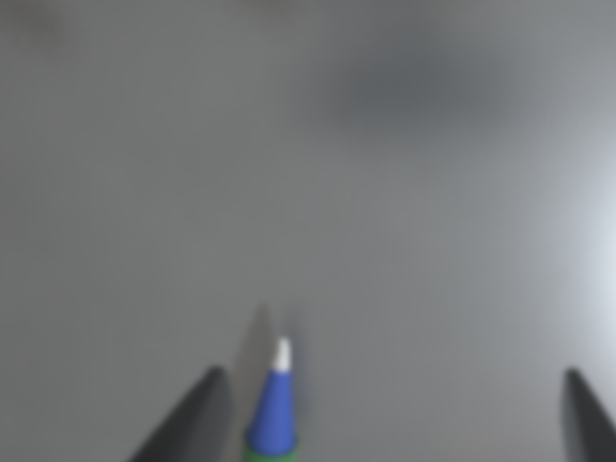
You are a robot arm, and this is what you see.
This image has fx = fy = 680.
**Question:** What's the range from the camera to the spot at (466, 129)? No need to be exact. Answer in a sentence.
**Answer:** From the viewpoint of this photo, the spot at (466, 129) is 0.15 m away.

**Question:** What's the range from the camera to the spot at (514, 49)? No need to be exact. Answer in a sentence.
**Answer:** From the viewpoint of this photo, the spot at (514, 49) is 0.14 m away.

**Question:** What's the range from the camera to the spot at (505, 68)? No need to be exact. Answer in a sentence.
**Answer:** From the viewpoint of this photo, the spot at (505, 68) is 0.14 m away.

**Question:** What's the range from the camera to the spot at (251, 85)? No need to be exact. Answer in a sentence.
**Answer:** From the viewpoint of this photo, the spot at (251, 85) is 0.16 m away.

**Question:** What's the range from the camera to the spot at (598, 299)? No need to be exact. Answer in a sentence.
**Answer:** From the viewpoint of this photo, the spot at (598, 299) is 0.16 m away.

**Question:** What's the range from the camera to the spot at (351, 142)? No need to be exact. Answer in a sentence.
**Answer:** From the viewpoint of this photo, the spot at (351, 142) is 0.16 m away.

